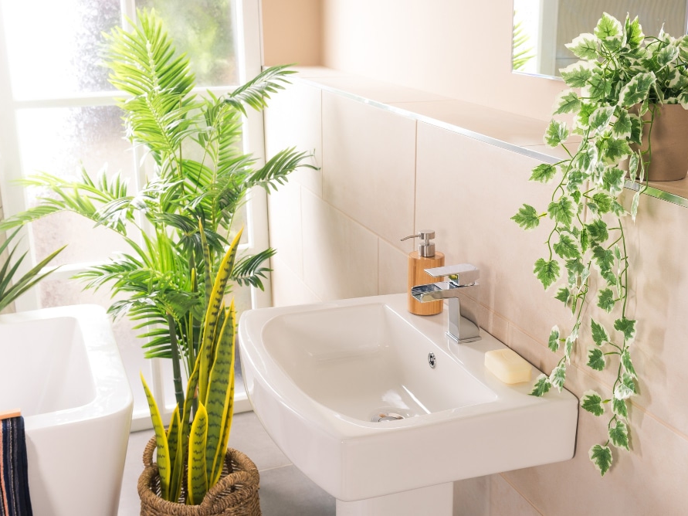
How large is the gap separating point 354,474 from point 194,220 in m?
1.46

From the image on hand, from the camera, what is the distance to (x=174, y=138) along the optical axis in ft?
8.67

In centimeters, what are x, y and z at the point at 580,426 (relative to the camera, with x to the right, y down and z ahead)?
(43, 31, 143)

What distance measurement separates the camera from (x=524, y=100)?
1.84m

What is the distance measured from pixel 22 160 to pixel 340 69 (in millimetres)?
1211

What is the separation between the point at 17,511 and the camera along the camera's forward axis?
1745 mm

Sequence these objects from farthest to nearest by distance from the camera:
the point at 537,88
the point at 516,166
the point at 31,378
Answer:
the point at 31,378 > the point at 537,88 > the point at 516,166

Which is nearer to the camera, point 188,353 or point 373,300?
point 373,300

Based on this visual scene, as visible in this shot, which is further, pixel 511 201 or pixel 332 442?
pixel 511 201

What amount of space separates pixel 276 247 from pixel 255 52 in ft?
2.55

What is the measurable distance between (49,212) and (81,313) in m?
0.44

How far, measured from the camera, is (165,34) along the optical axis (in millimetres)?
2621

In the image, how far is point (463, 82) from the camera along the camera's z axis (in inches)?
83.2

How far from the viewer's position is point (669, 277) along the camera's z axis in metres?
1.17

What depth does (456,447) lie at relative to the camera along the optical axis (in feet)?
4.41

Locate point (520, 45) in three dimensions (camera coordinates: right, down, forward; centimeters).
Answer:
(41, -49, 180)

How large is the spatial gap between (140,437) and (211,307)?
1436mm

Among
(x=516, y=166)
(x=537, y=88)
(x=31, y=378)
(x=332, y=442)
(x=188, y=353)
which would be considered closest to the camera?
(x=332, y=442)

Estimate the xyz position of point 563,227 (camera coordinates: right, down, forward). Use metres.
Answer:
(0.37, -0.05, 1.33)

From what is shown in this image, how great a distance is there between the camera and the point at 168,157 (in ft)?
8.84

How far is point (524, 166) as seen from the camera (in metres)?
1.48

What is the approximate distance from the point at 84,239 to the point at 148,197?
599mm

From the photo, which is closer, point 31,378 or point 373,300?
point 373,300
